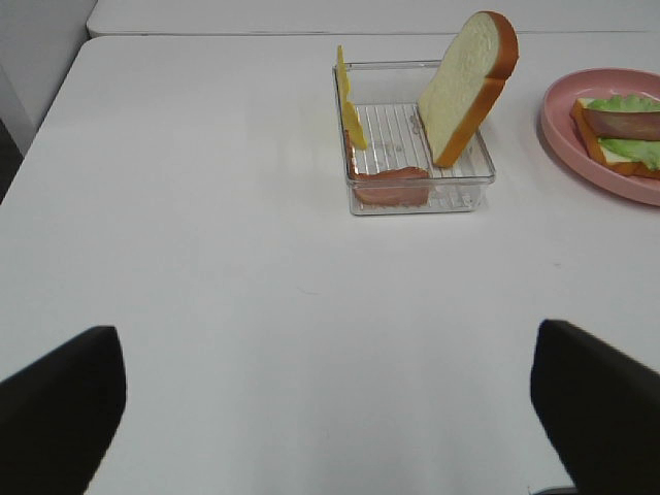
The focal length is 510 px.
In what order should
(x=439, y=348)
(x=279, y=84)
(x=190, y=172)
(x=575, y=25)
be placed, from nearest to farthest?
(x=439, y=348) < (x=190, y=172) < (x=279, y=84) < (x=575, y=25)

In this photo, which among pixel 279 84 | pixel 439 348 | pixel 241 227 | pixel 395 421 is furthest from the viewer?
pixel 279 84

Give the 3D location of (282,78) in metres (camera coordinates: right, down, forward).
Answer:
(-0.056, -0.178, 0.621)

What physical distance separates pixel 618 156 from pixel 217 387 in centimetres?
42.7

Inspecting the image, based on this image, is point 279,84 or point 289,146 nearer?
point 289,146

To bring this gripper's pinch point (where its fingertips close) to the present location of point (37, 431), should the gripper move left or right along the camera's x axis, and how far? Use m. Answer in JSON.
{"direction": "left", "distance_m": 0.049}

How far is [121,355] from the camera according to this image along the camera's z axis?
0.395 feet

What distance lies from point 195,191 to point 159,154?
0.070m

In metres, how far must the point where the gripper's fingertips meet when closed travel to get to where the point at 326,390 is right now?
0.261

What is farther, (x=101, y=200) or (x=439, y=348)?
(x=101, y=200)

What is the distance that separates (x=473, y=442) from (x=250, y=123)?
1.266 ft

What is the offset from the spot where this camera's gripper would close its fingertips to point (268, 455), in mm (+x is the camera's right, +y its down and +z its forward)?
(-39, 120, 216)

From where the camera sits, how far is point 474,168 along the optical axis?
1.631 ft

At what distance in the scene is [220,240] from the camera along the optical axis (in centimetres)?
45.4

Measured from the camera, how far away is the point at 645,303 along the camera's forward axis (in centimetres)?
42.1

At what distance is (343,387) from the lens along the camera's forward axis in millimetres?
368

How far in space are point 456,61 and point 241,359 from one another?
0.348 metres

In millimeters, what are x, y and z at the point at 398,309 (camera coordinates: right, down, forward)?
(57, 69, 411)

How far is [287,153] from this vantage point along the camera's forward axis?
53.3 centimetres

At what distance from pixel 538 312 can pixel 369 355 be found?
0.472 feet

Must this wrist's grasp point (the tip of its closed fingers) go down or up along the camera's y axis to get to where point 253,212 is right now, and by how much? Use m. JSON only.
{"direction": "up", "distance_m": 0.043}

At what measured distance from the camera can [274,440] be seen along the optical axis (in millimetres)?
343

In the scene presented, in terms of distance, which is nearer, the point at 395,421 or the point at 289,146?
the point at 395,421

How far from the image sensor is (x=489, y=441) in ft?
1.133

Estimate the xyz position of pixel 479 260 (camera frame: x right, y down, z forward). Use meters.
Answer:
(0.132, 0.031, 0.446)

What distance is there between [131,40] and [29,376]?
2.186 feet

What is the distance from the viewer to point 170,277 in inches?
16.80
